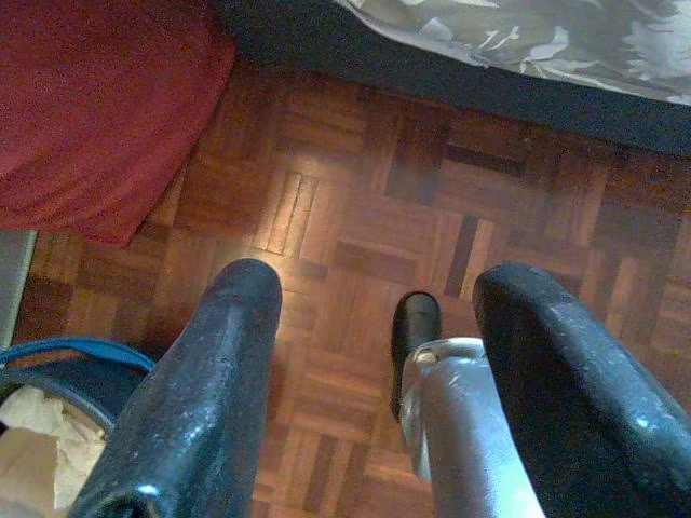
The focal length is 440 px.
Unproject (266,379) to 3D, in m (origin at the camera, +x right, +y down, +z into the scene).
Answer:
(-0.015, 0.023, 0.084)

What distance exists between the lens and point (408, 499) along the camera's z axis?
664 millimetres

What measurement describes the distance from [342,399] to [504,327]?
61.2 centimetres

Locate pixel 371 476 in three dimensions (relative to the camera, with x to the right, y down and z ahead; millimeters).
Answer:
(44, 336, 666)

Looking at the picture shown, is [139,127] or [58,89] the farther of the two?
[139,127]

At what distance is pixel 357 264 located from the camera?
0.66m

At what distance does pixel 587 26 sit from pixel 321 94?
384mm

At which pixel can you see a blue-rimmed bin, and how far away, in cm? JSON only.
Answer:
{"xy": [49, 379], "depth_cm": 42.4}

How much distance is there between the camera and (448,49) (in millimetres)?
454

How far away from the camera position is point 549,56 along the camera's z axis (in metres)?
0.43

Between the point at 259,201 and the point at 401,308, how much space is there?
0.889 ft

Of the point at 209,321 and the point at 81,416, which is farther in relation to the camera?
the point at 81,416

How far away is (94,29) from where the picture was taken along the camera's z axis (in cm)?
41.7

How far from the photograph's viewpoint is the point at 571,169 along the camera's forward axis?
65.8cm

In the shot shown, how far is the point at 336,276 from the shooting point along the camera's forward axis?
0.67 metres

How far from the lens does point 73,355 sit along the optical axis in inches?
22.29
